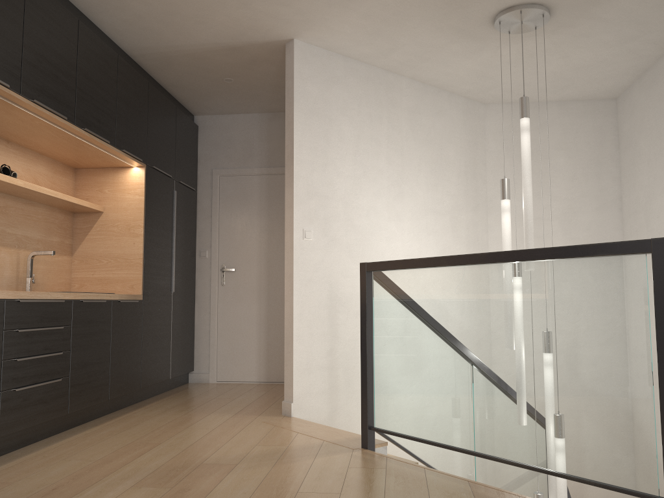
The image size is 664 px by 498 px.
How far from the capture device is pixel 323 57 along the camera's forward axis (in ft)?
14.3

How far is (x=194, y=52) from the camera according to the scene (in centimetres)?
442

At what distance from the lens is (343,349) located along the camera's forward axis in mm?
4271

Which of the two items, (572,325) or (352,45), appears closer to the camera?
(572,325)

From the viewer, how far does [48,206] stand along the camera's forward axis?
432 cm

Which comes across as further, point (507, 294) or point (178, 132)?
point (178, 132)

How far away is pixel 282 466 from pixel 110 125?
2671 mm

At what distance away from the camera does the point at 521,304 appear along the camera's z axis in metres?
2.42

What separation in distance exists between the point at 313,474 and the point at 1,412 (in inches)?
63.8

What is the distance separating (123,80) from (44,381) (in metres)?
2.24

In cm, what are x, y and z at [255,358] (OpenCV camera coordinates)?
(-74, 107, 562)

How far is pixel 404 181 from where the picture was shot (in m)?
4.82

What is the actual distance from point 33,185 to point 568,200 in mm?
4501

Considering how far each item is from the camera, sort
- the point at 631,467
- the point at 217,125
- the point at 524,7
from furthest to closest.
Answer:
1. the point at 217,125
2. the point at 524,7
3. the point at 631,467

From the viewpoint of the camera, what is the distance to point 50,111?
3.36 m

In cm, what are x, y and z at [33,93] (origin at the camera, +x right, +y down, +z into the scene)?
(-166, -86, 320)

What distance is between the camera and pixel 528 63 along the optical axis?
4654 mm

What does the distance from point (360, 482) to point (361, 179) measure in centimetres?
254

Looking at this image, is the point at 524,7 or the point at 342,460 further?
the point at 524,7

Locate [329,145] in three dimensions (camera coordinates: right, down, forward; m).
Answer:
(-0.02, -0.78, 4.33)

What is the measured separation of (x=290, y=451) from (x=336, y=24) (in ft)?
9.20

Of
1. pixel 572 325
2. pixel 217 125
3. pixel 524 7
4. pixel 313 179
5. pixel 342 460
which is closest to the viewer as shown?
pixel 572 325

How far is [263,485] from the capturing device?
8.12 ft
